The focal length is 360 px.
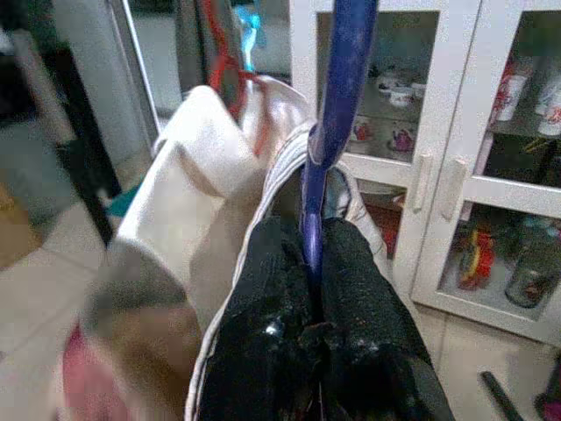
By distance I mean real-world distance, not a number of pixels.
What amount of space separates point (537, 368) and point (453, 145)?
2.184ft

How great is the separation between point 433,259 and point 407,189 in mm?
213

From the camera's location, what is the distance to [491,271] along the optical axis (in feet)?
3.178

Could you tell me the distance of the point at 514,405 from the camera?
0.855m

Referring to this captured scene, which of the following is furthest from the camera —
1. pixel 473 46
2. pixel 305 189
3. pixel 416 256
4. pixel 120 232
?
pixel 416 256

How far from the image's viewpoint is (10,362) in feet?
3.164

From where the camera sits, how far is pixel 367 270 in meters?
0.071

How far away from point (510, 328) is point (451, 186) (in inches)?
19.50

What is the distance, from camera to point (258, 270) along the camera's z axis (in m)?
0.069

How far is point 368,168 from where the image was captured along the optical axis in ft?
2.809

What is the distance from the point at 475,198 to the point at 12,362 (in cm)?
126.5

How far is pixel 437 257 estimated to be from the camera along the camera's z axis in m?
0.904

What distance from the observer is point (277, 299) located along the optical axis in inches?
2.49

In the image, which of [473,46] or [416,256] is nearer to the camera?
[473,46]

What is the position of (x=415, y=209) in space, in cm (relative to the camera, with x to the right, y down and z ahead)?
(32.3, 1.0, 83.8)

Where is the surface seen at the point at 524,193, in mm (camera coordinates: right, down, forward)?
(515, -24, 736)

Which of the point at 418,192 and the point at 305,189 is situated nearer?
the point at 305,189

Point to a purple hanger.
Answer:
(337, 79)
